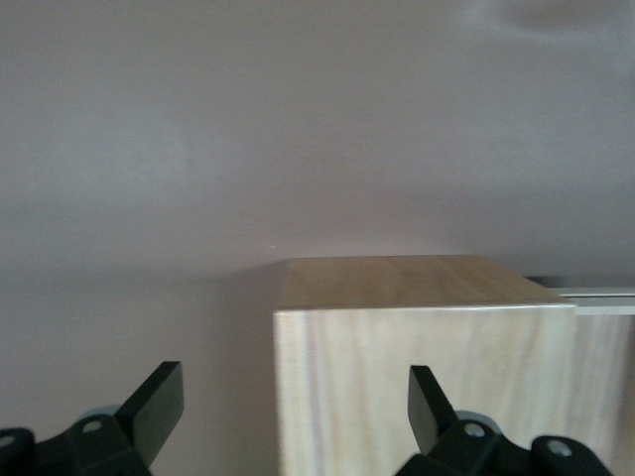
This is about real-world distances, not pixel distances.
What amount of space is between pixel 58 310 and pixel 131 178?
0.22 metres

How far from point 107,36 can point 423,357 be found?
53.3 centimetres

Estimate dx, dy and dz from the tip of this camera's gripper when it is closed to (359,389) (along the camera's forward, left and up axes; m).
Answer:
(0.170, -0.044, -0.066)

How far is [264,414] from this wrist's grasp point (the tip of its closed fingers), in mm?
455

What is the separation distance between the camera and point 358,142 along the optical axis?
512 millimetres

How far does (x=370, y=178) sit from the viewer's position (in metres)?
0.52

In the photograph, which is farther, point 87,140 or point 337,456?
point 87,140

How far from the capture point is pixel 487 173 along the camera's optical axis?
52.1cm

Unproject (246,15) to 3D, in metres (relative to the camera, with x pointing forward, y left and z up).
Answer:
(0.484, 0.094, 0.288)

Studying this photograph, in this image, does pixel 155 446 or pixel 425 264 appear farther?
pixel 425 264

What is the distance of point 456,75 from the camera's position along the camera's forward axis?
1.644 ft

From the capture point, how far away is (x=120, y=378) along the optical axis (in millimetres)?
556

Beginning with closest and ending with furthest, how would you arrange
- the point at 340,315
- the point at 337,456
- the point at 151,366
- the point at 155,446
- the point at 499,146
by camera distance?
the point at 155,446
the point at 340,315
the point at 337,456
the point at 499,146
the point at 151,366

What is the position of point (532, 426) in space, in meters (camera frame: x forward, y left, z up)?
(0.347, -0.193, -0.168)

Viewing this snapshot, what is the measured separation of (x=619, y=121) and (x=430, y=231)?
29.2 cm

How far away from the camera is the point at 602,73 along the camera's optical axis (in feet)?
1.65

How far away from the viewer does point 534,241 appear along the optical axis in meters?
0.54

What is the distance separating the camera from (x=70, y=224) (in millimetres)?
520

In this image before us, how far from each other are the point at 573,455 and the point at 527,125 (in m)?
0.52

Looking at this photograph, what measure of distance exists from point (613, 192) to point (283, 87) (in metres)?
0.47

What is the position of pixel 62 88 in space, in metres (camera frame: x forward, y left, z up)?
(0.493, 0.335, 0.199)

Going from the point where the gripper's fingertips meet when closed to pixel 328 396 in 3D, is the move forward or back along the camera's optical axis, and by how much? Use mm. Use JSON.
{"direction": "forward", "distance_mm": 169}

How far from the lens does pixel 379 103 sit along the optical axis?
1.655ft

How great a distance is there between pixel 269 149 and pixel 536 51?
0.37 metres

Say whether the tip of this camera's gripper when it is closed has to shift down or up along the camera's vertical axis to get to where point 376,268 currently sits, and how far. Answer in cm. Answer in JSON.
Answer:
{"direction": "up", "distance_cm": 3.1}

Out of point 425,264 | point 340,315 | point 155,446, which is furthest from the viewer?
point 425,264
